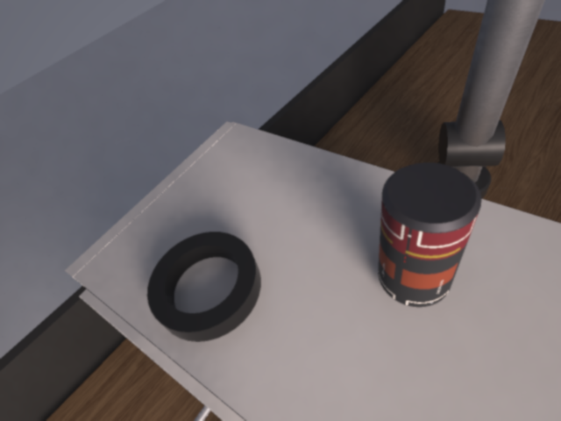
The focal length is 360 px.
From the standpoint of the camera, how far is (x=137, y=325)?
0.37m

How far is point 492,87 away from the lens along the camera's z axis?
1.781 feet

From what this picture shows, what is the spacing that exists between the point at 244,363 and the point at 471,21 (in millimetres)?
1320

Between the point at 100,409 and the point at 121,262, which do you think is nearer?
the point at 121,262

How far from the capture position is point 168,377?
61.7 cm

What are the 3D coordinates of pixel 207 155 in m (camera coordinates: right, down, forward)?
(-0.106, -0.079, 0.521)

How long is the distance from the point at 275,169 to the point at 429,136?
1.833ft

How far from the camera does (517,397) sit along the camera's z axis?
27.0 cm

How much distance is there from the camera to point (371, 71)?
3.427ft

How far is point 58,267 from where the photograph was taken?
2.02m

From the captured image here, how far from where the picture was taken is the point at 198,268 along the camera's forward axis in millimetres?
397

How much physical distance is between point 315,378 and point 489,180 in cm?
60.1

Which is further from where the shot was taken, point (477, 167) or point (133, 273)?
point (477, 167)

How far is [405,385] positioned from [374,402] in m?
0.03

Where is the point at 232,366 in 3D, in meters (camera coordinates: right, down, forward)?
(-0.043, 0.139, 0.323)

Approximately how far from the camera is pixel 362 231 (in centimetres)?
39.0

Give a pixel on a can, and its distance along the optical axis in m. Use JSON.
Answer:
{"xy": [424, 231], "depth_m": 0.239}

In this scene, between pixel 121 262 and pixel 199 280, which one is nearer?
pixel 199 280
